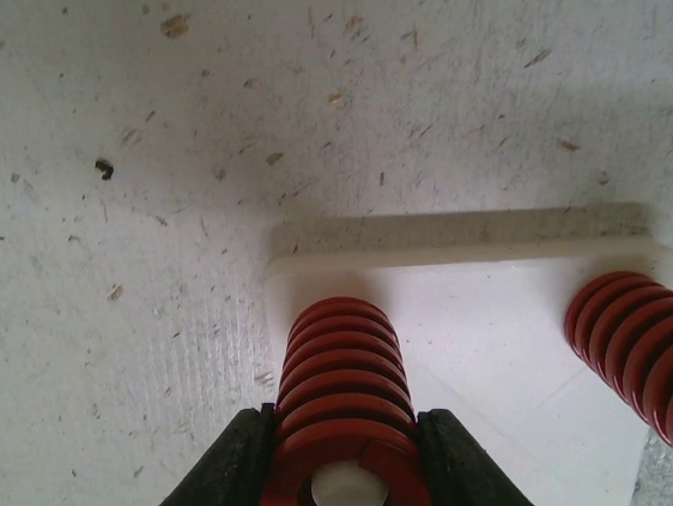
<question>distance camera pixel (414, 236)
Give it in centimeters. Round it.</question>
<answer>14 centimeters</answer>
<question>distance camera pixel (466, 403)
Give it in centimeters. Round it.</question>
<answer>15 centimeters</answer>
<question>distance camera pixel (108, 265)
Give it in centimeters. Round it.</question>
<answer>14 centimeters</answer>
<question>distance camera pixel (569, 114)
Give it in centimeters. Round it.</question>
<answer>13 centimeters</answer>
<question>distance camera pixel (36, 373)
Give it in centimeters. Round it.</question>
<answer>15 centimeters</answer>
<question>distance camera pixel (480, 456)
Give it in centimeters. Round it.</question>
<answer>7 centimeters</answer>
